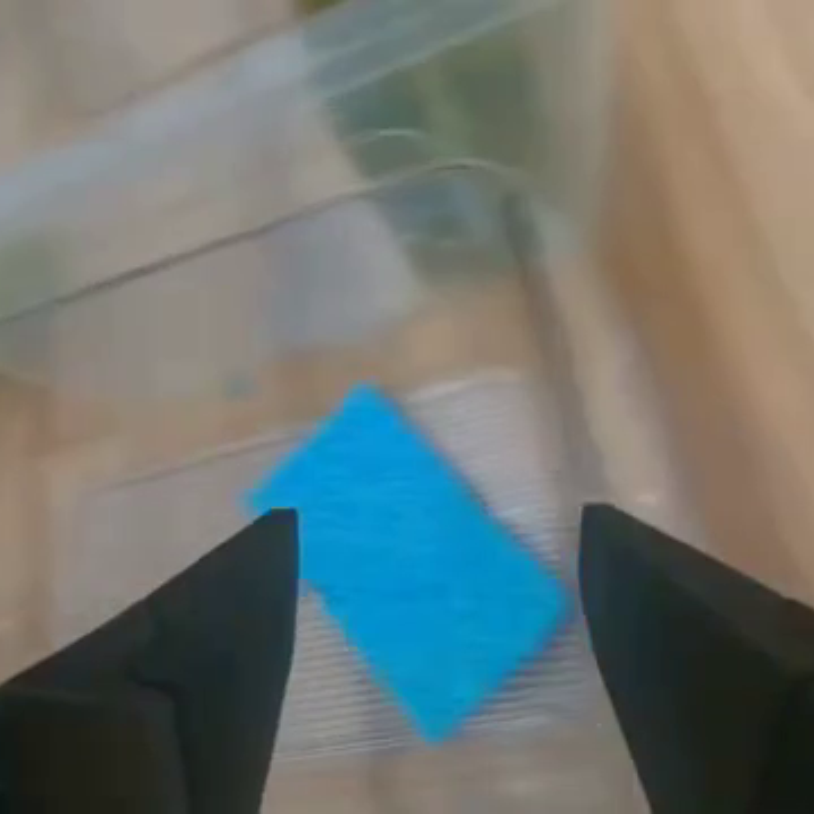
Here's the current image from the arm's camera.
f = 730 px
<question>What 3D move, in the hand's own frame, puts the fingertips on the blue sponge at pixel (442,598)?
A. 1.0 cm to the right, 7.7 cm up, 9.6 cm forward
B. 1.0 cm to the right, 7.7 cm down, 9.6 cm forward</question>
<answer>B</answer>
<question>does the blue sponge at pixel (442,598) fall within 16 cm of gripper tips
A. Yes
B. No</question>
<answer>A</answer>
